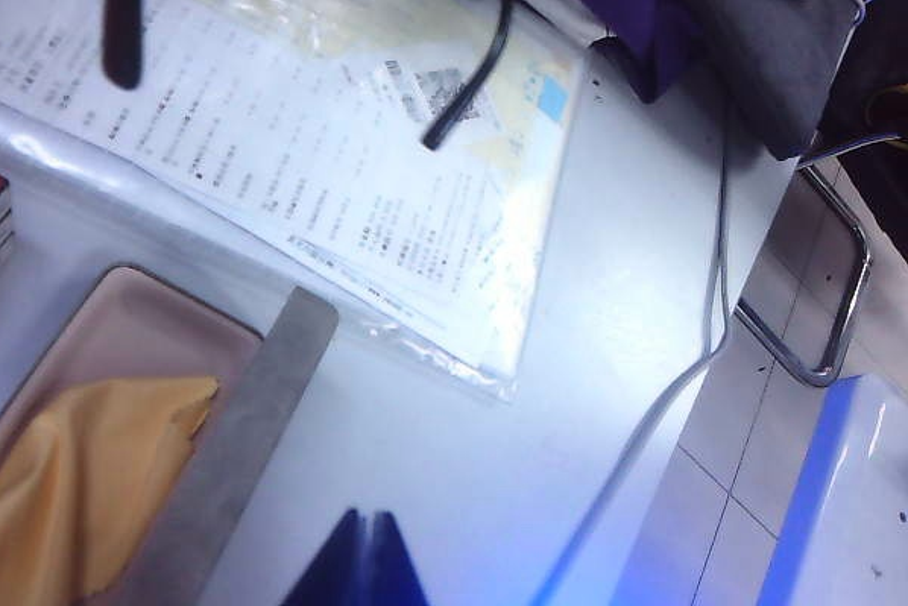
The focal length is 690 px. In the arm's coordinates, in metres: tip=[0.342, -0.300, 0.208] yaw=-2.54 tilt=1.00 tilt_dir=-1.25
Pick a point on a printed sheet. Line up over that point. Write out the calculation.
Printed sheet: at (319, 167)
Where the gripper would land: (237, 538)
Offset right in the image ~ 0.024 m
Offset up in the image ~ 0.151 m
Image right, in the arm's axes = (cos(yaw), sin(yaw)) = (cos(-2.54), sin(-2.54)) = (-0.824, -0.566)
Image up, in the arm's axes = (-sin(yaw), cos(yaw)) = (0.566, -0.824)
Move = offset right * image right + offset up * image up = 0.024 * (-0.824, -0.566) + 0.151 * (0.566, -0.824) = (0.066, -0.138) m
New position = tip + move = (0.342, -0.300) + (0.066, -0.138) = (0.408, -0.438) m
Length of the move = sqrt(0.066**2 + (-0.138)**2) = 0.153 m
Already lined up (within 0.02 m)? 0.153 >= 0.02, so no
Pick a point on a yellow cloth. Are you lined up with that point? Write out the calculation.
Yellow cloth: at (61, 486)
Where the gripper would land: (237, 538)
Offset right in the image ~ -0.047 m
Offset up in the image ~ 0.016 m
Image right, in the arm's axes = (cos(yaw), sin(yaw)) = (cos(-2.54), sin(-2.54)) = (-0.824, -0.566)
Image up, in the arm's axes = (-sin(yaw), cos(yaw)) = (0.566, -0.824)
Move = offset right * image right + offset up * image up = -0.047 * (-0.824, -0.566) + 0.016 * (0.566, -0.824) = (0.048, 0.013) m
New position = tip + move = (0.342, -0.300) + (0.048, 0.013) = (0.390, -0.287) m
Length of the move = sqrt(0.048**2 + 0.013**2) = 0.050 m
Lined up (within 0.02 m)? 0.050 >= 0.02, so no
